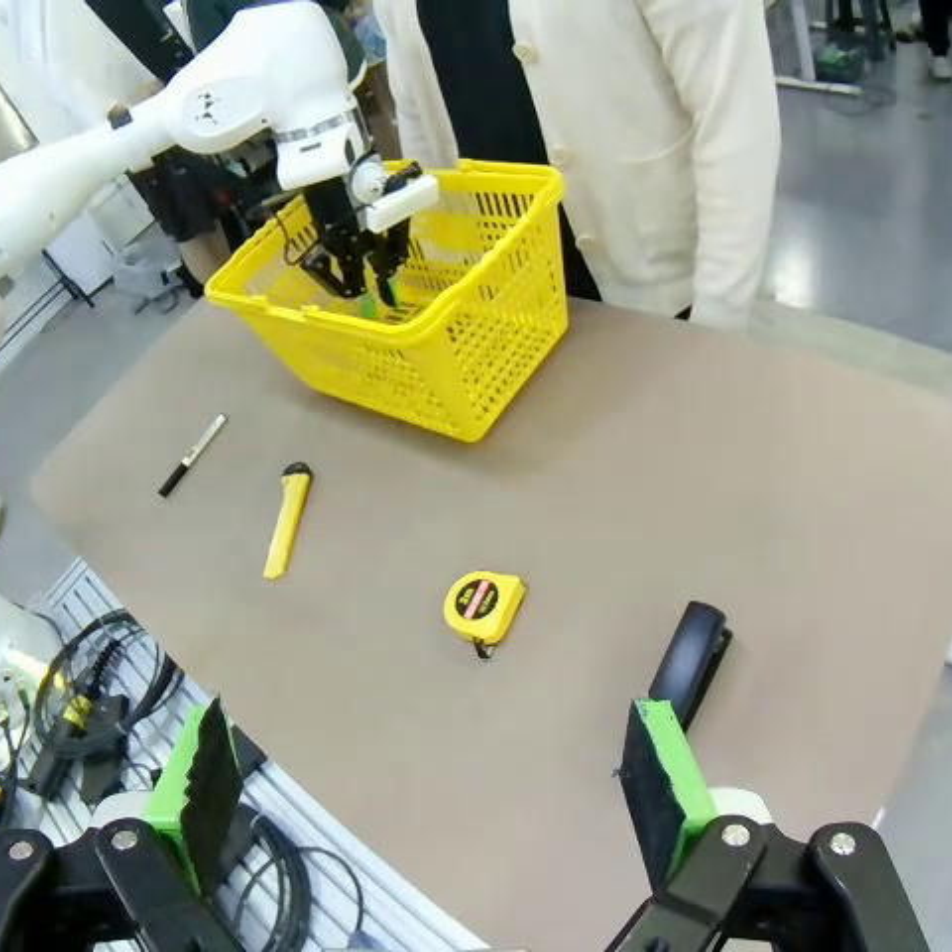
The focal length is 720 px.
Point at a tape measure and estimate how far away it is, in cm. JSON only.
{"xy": [480, 605], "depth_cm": 58.3}
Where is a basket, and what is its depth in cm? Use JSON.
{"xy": [445, 357], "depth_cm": 61.6}
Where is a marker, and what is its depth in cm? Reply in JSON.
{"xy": [219, 421], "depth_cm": 104.6}
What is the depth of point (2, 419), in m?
3.493
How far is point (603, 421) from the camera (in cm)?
68.6
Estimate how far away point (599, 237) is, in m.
0.735
